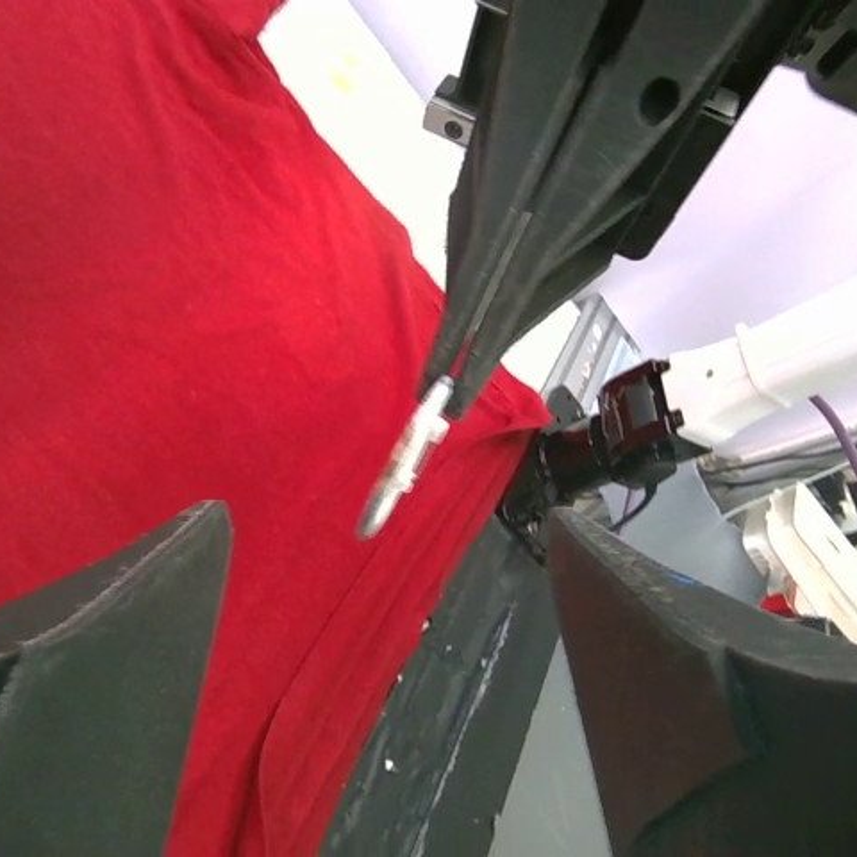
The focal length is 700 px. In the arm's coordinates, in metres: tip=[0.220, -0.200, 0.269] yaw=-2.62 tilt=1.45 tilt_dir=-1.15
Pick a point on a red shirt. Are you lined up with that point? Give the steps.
Red shirt: pixel (125, 302)
Where the gripper would land, going straight down: (35, 689)
Gap right in the picture ~ -0.007 m, after correcting for the viewing angle (in raw pixels, the point is right of the landing spot)
Gap up in the picture ~ 0.219 m
Picture right, in the arm's axes = (cos(yaw), sin(yaw)) = (cos(-2.62), sin(-2.62)) = (-0.867, -0.498)
Picture up, in the arm's axes = (-sin(yaw), cos(yaw)) = (0.498, -0.867)
Move = gap right * picture right + gap up * picture up = -0.007 * (-0.867, -0.498) + 0.219 * (0.498, -0.867) = (0.115, -0.186) m
Target = tip + move = (0.220, -0.200) + (0.115, -0.186) = (0.335, -0.386) m
Distance to move = sqrt(0.115**2 + (-0.186)**2) = 0.219 m
Lined up (within 0.02 m)? 0.219 >= 0.02, so no
